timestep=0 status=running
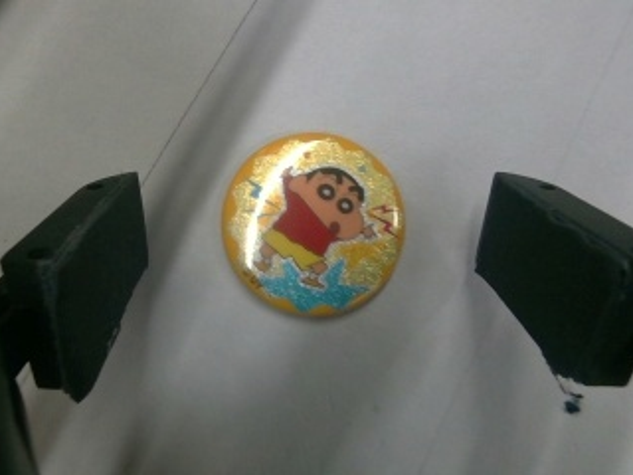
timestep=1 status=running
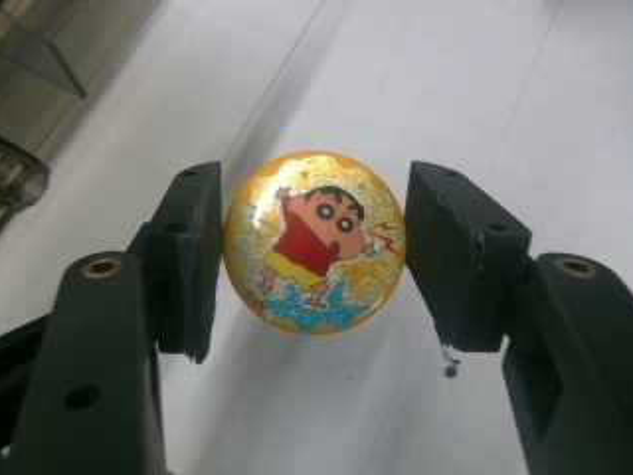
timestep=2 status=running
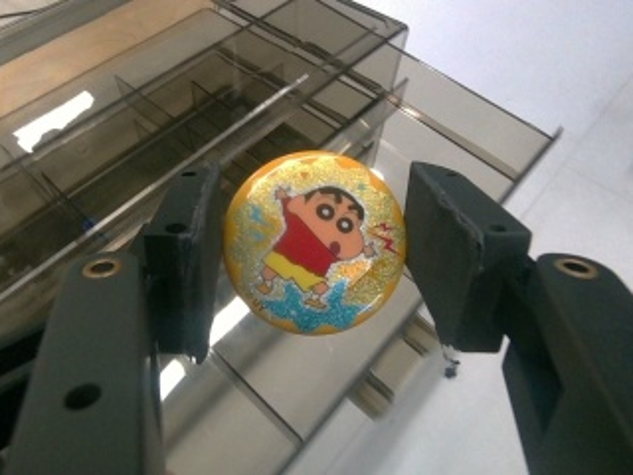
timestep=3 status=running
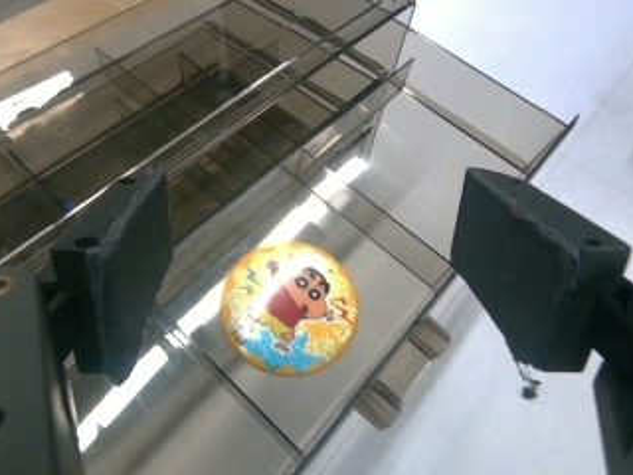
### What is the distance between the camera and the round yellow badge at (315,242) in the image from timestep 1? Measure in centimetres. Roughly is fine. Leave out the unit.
9

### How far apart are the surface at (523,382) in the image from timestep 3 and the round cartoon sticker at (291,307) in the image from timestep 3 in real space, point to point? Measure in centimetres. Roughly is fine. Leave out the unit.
14

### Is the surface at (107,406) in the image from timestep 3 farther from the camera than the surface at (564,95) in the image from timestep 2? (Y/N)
N

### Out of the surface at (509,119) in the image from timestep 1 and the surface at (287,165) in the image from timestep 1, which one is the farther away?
surface at (509,119) in the image from timestep 1

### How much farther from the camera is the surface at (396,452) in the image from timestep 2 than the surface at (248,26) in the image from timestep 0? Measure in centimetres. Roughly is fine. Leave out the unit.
8

